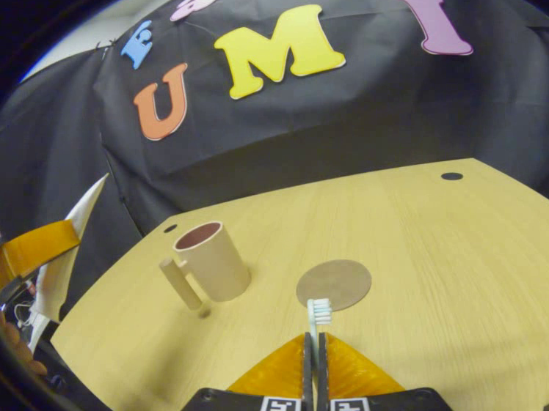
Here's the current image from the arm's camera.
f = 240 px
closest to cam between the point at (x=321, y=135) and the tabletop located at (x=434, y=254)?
That would be the tabletop located at (x=434, y=254).
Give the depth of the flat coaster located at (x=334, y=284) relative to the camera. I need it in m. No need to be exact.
Roughly 0.26 m from the viewpoint.
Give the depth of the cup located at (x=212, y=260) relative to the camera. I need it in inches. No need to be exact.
It's roughly 11 in from the lens.
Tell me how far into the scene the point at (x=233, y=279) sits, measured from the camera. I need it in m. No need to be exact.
Around 0.30 m.
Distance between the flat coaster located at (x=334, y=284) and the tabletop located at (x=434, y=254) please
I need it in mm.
That's roughly 139 mm.
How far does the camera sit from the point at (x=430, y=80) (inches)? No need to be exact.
Around 17 in.
